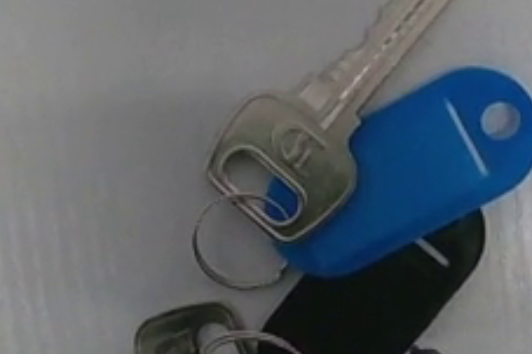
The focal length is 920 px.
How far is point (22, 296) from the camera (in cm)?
16.3
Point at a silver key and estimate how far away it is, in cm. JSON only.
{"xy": [289, 132], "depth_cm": 15.2}
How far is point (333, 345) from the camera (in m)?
0.16
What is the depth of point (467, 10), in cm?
15.0
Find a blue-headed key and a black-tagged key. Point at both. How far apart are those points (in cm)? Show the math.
Blue-headed key: at (455, 144), depth ≈ 14.9 cm
Black-tagged key: at (357, 324), depth ≈ 15.8 cm
Offset in the image plane ≈ 3.4 cm
Depth offset = 15.8 - 14.9 = 0.9 cm
Distance = sqrt(offset in the image plane^2 + depth offset^2) = sqrt(3.4^2 + 0.9^2) = 3.5 cm
